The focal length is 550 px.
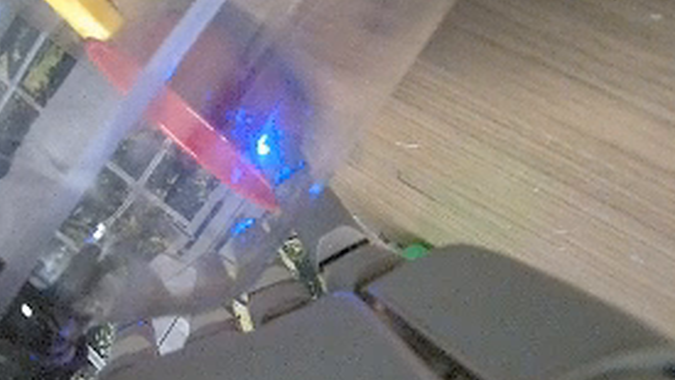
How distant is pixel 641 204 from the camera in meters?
0.207

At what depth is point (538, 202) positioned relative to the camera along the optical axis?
24.7 cm

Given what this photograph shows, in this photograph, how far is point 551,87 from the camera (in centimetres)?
18.2

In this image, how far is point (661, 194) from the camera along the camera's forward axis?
196 millimetres

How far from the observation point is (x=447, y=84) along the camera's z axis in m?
0.212

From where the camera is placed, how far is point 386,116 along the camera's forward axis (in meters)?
0.265
